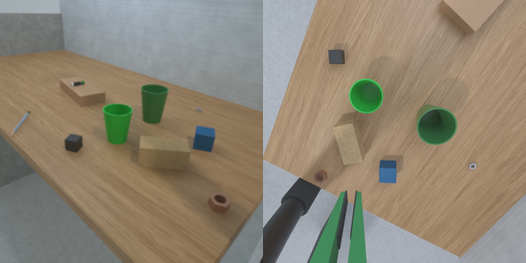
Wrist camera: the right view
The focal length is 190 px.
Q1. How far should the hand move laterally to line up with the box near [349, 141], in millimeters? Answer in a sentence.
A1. The side offset from the fingertips to the box near [349, 141] works out to 45 mm left.

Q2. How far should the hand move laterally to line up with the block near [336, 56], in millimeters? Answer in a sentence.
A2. The side offset from the fingertips to the block near [336, 56] works out to 70 mm left.

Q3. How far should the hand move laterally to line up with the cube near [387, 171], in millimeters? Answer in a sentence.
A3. The side offset from the fingertips to the cube near [387, 171] works out to 51 mm right.

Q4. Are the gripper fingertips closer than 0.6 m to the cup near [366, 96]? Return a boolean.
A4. true

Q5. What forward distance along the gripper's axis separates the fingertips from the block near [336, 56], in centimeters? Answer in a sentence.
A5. To be level with the block near [336, 56], the gripper must still advance 36.2 cm.

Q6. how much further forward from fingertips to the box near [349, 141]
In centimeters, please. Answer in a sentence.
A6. Moving straight along its axis, the tool tip reaches the level of the box near [349, 141] after 32.3 cm.

